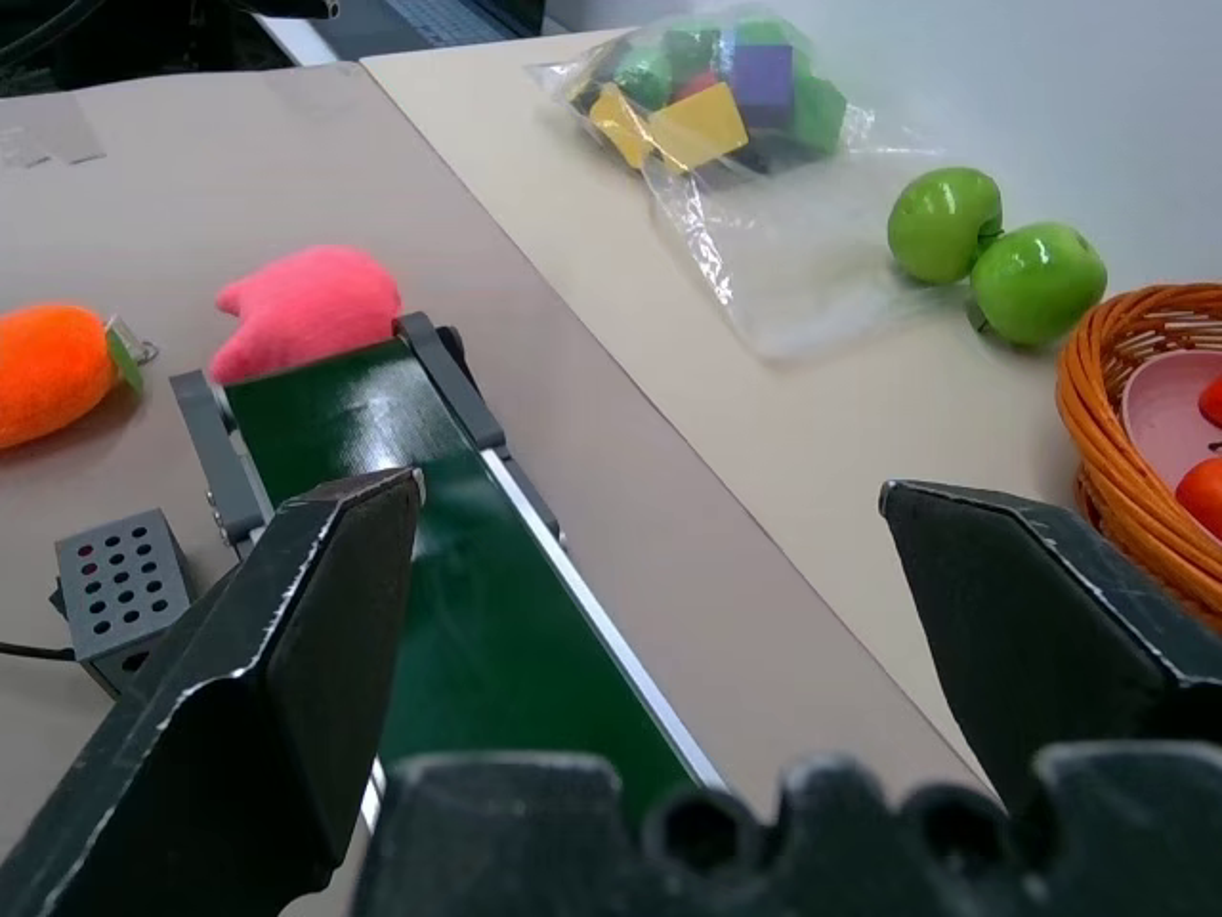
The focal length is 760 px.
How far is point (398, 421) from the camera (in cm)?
31.8
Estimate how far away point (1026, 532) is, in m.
0.071
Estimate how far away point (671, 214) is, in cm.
53.2
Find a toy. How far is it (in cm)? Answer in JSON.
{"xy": [63, 369], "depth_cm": 34.6}
